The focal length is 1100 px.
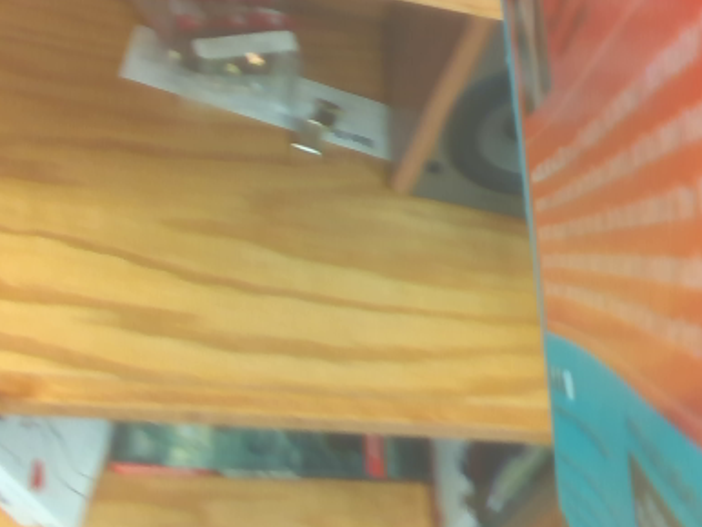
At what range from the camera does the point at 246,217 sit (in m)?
0.70

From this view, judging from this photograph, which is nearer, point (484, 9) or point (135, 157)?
point (484, 9)

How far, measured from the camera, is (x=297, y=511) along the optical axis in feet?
3.21

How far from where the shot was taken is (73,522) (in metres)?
0.92

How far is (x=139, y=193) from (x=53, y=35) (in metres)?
0.13

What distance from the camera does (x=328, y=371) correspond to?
0.66m

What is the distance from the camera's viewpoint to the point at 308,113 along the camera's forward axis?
76.6 cm

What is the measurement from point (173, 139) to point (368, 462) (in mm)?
420

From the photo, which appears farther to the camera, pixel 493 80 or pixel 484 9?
pixel 493 80

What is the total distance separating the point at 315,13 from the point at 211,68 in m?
0.10

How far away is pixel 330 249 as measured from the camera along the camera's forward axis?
708 mm

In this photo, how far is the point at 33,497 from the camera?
2.817 ft

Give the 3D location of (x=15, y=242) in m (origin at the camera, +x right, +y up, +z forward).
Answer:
(-0.190, 0.012, 0.646)

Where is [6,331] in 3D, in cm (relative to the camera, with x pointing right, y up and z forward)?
(-18.6, -3.7, 61.3)

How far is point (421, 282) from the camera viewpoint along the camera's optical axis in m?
0.72

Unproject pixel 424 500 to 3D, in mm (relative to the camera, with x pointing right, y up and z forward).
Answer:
(68, -221, 1017)

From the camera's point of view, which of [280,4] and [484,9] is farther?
[280,4]

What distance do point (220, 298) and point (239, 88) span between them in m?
0.17

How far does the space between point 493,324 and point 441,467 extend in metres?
0.31

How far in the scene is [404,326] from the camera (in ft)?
2.27

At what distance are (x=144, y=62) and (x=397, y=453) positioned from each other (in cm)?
45.9
